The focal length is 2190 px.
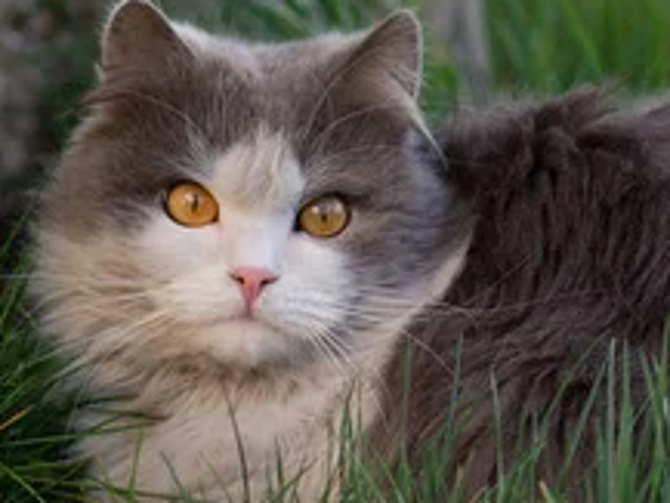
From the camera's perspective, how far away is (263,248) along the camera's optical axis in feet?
8.18

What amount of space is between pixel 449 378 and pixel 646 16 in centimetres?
126

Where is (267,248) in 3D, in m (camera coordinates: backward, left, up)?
(-2.49, 0.08, 0.00)

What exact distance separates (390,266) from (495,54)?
1.22 m

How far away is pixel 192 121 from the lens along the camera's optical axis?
260 cm

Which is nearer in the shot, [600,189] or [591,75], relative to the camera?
[600,189]

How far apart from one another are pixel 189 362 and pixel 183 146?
26 cm

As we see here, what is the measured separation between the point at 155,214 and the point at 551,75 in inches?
38.2

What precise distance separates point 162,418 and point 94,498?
0.42 feet

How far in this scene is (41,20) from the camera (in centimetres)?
342

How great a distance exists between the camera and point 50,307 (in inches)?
107

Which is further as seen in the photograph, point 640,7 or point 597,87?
point 640,7

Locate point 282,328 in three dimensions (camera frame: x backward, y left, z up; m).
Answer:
(-2.50, 0.06, -0.09)

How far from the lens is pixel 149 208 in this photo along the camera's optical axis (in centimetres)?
259

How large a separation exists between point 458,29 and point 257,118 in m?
1.09

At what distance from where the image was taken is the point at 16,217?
3.28 meters

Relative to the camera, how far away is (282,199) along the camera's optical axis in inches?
100

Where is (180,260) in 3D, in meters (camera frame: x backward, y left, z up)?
(-2.54, 0.18, -0.01)

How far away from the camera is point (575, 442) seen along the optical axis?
2248mm

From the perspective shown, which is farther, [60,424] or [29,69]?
[29,69]

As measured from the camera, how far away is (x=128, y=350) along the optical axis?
2.63m
